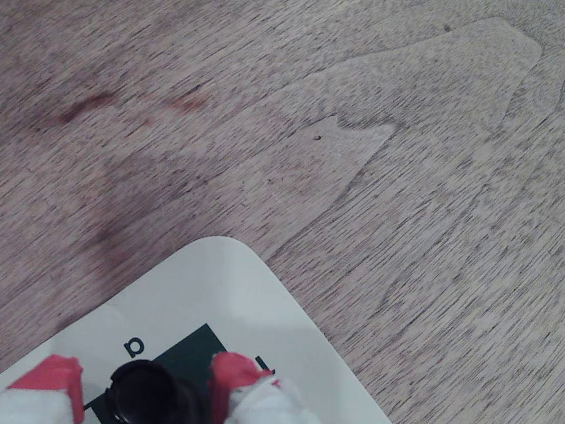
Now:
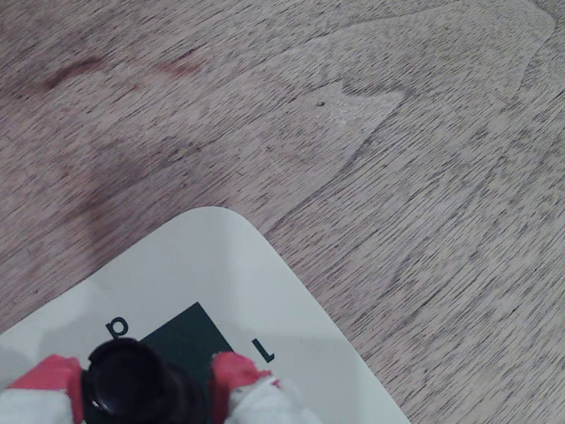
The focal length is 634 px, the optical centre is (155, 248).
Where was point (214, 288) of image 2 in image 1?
[221, 310]
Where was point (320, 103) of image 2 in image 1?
[317, 137]
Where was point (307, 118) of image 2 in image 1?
[305, 151]
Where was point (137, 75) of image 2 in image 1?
[147, 110]
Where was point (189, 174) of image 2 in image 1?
[198, 206]
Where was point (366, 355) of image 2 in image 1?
[357, 370]
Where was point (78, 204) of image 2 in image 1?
[97, 233]
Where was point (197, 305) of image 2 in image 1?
[205, 326]
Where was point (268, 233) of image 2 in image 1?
[270, 260]
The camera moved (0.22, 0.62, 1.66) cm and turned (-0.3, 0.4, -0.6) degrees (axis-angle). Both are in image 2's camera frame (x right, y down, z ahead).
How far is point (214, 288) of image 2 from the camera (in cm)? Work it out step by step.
Same point in image 1: (221, 310)
Lens distortion: small
Without the rotation = (221, 310) rotated by (0.3, -0.4, 0.6) degrees = (216, 307)
Parallax in y = 307 - 288 = 19 px
Pixels from centre = 307 - 248 = 59 px
Depth = (focal length * move down - pixels from centre * move ahead) / parallax = (634 * 0.62 - 59 * 1.66) / 19 = (393.08 - 97.94) / 19 = 295.14 / 19 = 15.5 cm
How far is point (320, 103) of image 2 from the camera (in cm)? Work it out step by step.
Same point in image 1: (317, 137)
Lens distortion: too large to triangulate
Depth ~ 16.7 cm
